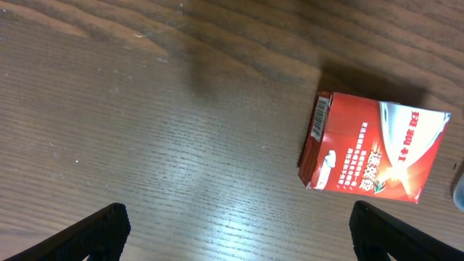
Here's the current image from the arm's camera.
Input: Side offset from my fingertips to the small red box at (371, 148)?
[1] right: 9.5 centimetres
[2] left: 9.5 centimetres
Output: 1
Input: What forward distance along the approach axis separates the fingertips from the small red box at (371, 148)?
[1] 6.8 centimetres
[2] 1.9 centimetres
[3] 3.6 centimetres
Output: 1
